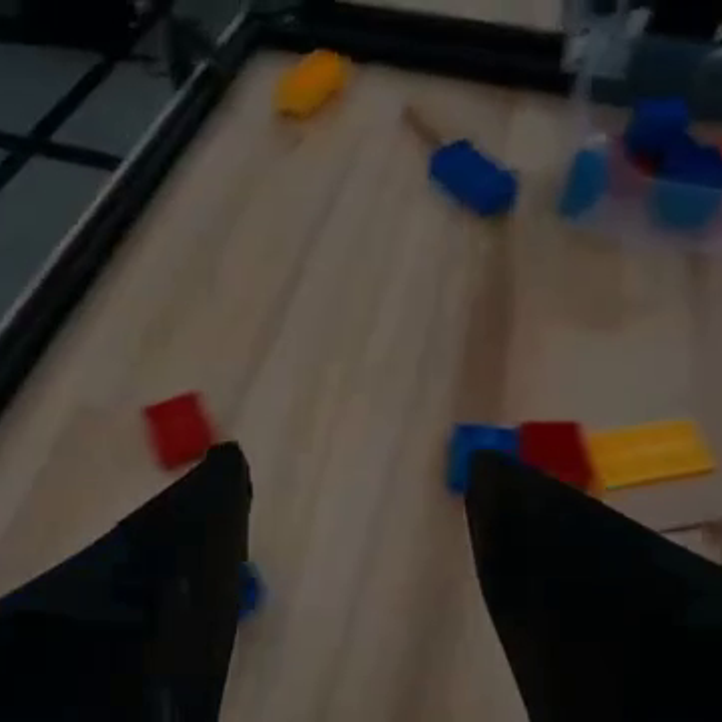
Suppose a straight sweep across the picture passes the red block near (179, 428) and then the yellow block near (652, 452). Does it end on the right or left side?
right
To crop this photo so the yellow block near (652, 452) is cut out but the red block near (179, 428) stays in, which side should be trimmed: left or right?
right
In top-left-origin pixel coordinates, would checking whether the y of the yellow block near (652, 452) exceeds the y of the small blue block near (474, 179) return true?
yes
